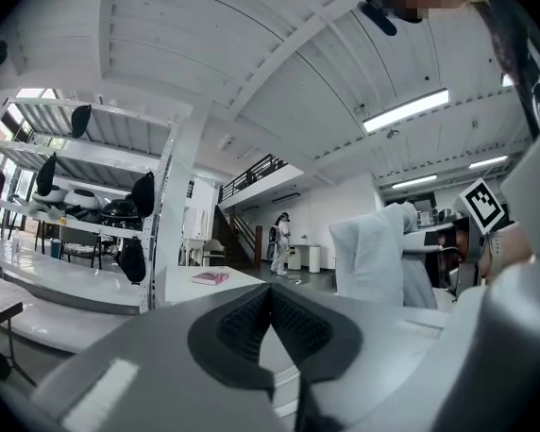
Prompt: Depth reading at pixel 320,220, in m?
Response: 4.10 m

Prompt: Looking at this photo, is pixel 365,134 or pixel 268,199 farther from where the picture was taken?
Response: pixel 268,199

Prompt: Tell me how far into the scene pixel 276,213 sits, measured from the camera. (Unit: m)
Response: 5.44 m

